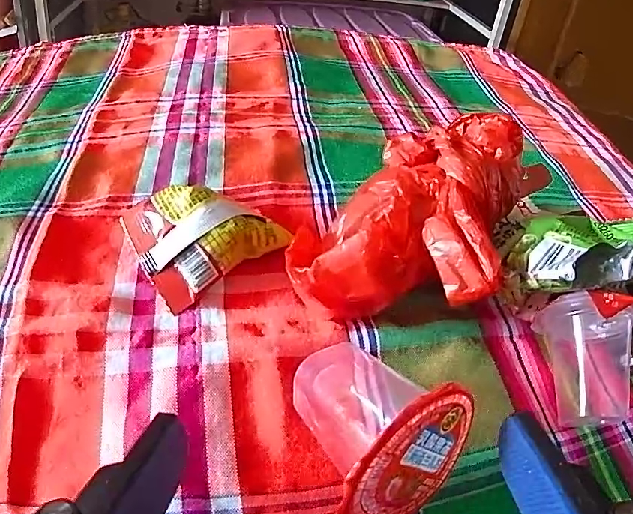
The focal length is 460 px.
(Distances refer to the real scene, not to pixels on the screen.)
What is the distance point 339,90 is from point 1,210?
220mm

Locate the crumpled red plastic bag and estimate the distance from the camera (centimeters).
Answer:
[416, 220], 14.7 centimeters

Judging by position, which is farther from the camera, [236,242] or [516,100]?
[516,100]

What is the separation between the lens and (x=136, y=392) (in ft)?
0.433

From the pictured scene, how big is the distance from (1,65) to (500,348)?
42.2 centimetres

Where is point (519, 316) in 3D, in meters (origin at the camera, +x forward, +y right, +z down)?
(0.163, 0.077, 0.022)

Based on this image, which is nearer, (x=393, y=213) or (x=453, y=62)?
(x=393, y=213)

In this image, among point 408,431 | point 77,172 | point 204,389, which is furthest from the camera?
point 77,172

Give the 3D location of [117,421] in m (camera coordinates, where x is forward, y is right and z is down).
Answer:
(0.125, -0.061, 0.049)

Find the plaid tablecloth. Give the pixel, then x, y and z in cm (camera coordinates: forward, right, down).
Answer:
(64, 243), at (17.2, -10.5, -0.7)

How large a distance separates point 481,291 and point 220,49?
28.1 centimetres

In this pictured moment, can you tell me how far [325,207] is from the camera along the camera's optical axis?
207 millimetres

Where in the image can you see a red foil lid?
[386, 437]

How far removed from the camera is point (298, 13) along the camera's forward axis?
1.049 metres

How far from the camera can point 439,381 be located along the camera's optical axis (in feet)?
0.486

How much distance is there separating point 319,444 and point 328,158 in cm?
15.2

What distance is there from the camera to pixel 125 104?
259mm

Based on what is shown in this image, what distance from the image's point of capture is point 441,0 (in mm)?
1114

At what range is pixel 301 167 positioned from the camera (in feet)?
0.743

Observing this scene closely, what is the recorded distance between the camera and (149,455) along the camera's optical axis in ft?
0.287

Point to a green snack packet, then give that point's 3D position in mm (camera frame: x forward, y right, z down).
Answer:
(581, 246), at (135, 88, -5)
